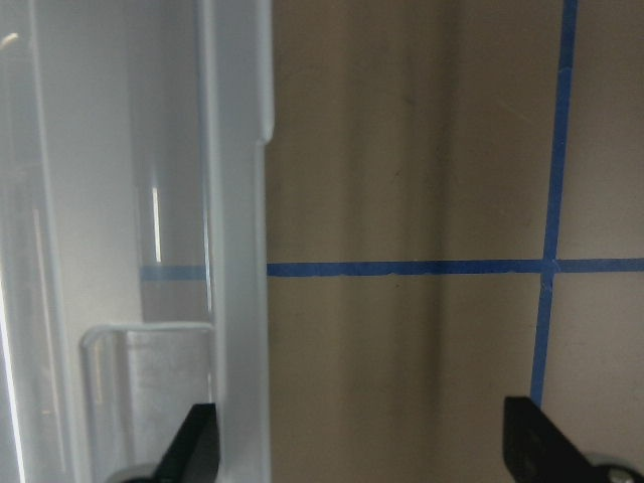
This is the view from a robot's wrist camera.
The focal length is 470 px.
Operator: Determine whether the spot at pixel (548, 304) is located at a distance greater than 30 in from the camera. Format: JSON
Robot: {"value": false}
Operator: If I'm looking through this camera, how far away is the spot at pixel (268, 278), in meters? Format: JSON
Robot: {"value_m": 0.320}
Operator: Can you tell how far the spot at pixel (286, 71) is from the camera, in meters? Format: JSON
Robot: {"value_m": 0.298}
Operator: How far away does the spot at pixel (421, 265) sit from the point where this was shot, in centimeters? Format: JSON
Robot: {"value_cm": 32.8}
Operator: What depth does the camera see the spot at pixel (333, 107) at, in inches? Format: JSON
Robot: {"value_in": 12.0}
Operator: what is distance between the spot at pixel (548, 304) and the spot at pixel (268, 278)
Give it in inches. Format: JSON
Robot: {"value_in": 8.0}
